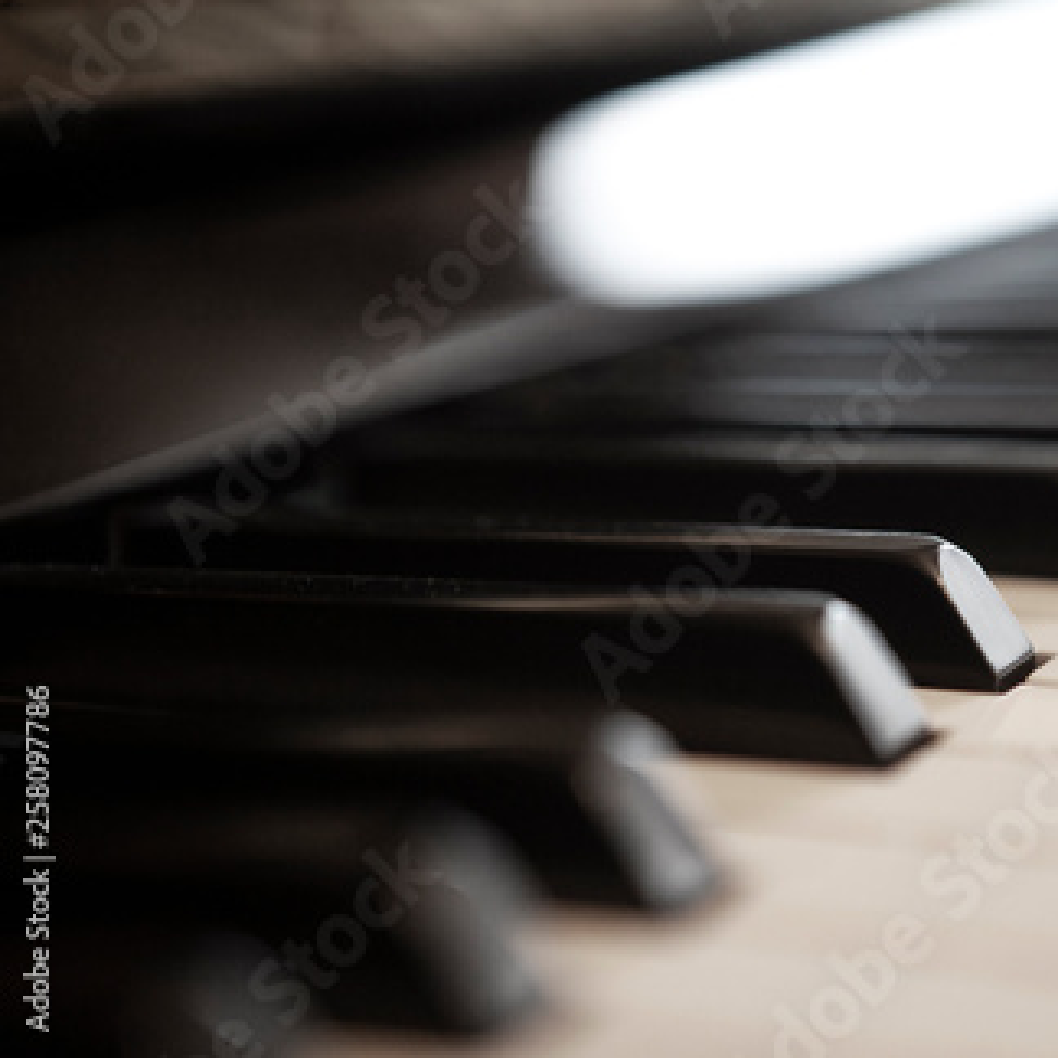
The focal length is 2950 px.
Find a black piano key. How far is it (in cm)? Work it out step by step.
Position in the image: (625, 556)
Edge pixels: (122, 517), (1017, 622)
Apparent span = sqrt((1017 - 122)^2 + (622 - 517)^2) = 901 px
Physical span ≈ 7.3 cm
Depth = focal length * physical span / apparent span = 2950 * 7.3 / 901 = 23.9 cm
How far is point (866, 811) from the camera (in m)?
0.21
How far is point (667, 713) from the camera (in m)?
0.22
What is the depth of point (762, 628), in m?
0.22
